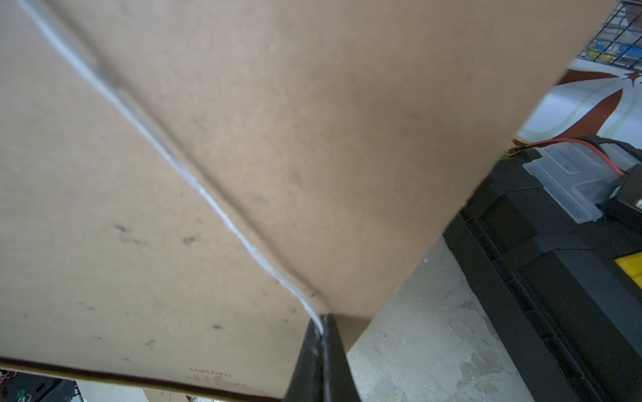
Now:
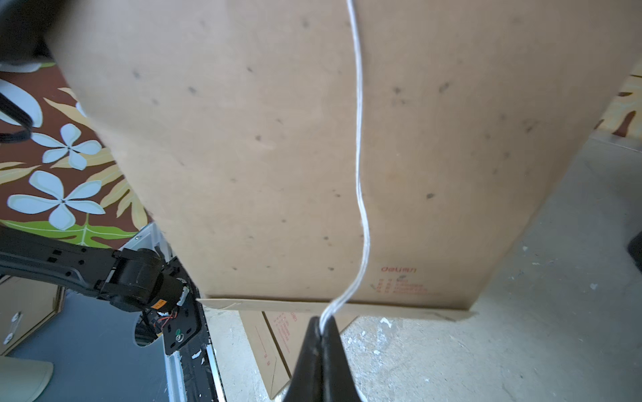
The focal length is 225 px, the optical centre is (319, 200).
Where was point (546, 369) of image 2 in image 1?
[399, 326]
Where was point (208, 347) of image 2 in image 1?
[74, 397]
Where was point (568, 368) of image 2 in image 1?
[411, 321]
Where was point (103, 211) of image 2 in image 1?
out of view
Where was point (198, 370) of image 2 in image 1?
out of view
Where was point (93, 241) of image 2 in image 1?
out of view
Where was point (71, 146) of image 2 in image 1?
out of view
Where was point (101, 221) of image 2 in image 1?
out of view
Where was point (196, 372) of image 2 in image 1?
out of view
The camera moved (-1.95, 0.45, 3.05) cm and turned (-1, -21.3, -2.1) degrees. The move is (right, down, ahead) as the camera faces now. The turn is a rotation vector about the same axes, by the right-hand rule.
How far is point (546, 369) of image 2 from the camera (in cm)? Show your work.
In image 1: (399, 326)
Lens distortion: small, but non-square pixels can throw off triangulation
Depth by eye ≈ 25.3 cm
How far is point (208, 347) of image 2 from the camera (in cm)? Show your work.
In image 1: (74, 397)
Lens distortion: small, but non-square pixels can throw off triangulation
Depth by eye ≈ 40.3 cm
